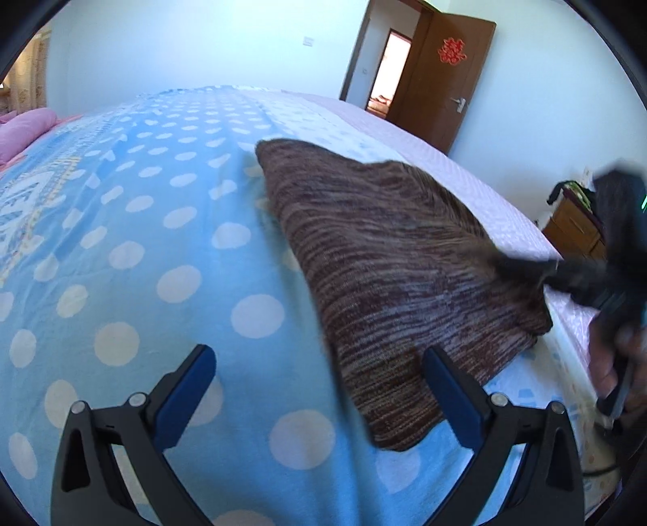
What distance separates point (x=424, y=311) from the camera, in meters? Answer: It's about 0.127 meters away.
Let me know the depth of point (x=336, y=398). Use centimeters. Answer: About 11.3 centimeters from the camera.
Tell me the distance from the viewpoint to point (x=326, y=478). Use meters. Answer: It's roughly 0.084 meters from the lens.
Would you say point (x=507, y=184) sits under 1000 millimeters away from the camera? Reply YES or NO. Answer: NO.
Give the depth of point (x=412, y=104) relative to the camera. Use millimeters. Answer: That's 2077 millimeters.
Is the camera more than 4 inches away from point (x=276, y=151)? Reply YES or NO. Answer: YES.
